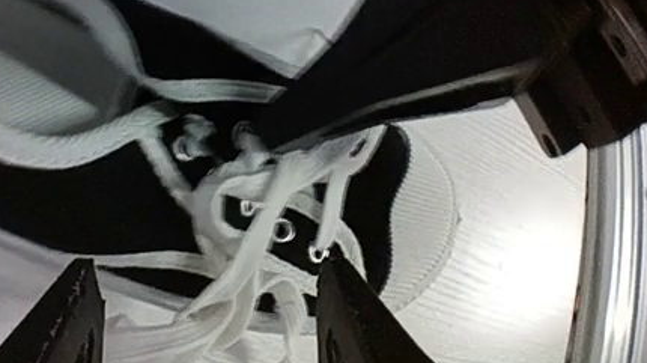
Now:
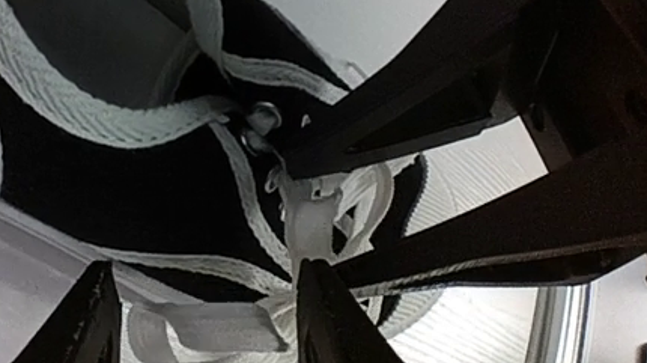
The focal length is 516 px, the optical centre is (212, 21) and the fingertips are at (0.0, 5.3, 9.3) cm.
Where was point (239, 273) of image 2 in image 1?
[197, 265]
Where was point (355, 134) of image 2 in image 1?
[295, 129]
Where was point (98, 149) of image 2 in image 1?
[39, 173]
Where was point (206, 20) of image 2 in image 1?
[123, 53]
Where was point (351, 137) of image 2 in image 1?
[292, 132]
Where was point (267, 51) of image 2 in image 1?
[185, 72]
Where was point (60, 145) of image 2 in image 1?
[9, 173]
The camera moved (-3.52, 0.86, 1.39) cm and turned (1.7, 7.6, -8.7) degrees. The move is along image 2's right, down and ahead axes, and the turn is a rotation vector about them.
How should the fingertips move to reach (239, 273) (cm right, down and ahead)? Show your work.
Same point in image 1: (197, 265)
Lens distortion: significant, but it mostly cancels in the depth
Corrected for the turn = (197, 265) rotated by (-1.7, -7.6, 8.7) degrees = (88, 278)
Shift in x = 88 - 239 = -151 px
Pixels from centre = 88 - 212 = -124 px
Depth = (focal length · move right - pixels from centre · move ahead) / shift = (516 · (-3.52) - (-124) · 1.39) / (-151) = (-1816.32 - (-172.36)) / (-151) = -1643.96 / (-151) = 10.9 cm
Right of the camera ≈ 0.6 cm
Down from the camera ≈ 5.8 cm
Offset = (right, down, depth) - fingertips = (0.6, 5.8, 10.9) - (0.0, 5.3, 9.3) = (0.6, 0.5, 1.6) cm
Between the fingers? maybe
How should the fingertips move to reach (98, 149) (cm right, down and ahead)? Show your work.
Same point in image 1: (39, 173)
Lens distortion: significant, but it mostly cancels in the depth
Corrected for the turn = (39, 173) rotated by (-1.7, -7.6, 8.7) degrees = (-67, 164)
Shift in x = -67 - 98 = -165 px
Pixels from centre = -67 - 212 = -279 px
Depth = (focal length · move right - pixels from centre · move ahead) / shift = (516 · (-3.52) - (-279) · 1.39) / (-165) = (-1816.32 - (-387.81)) / (-165) = -1428.51 / (-165) = 8.7 cm
Right of the camera = (x - centre x) · depth / focal length = (98 - 212) · 8.7 / 516 = -1.9 cm
Down from the camera = (y - centre y) · depth / focal length = (149 - 21) · 8.7 / 516 = 2.2 cm
Offset = (right, down, depth) - fingertips = (-1.9, 2.2, 8.7) - (0.0, 5.3, 9.3) = (-1.9, -3.1, -0.6) cm
Between the fingers? no
